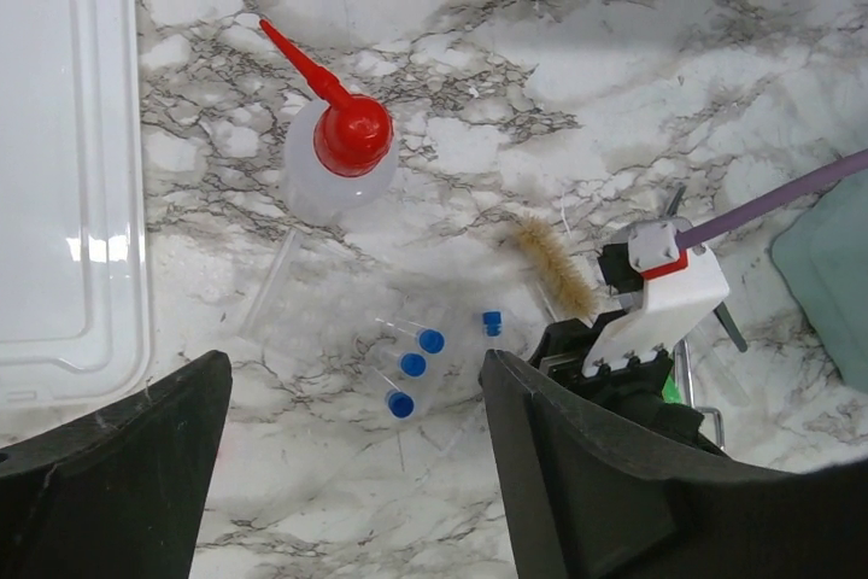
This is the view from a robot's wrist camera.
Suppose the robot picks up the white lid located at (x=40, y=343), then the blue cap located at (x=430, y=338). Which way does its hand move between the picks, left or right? right
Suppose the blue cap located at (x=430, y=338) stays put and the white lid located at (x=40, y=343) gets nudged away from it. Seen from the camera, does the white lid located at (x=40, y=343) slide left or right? left
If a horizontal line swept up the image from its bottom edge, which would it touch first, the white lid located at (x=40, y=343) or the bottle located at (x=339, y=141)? the white lid
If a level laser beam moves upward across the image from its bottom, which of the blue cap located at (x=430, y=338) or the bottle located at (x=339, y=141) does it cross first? the blue cap
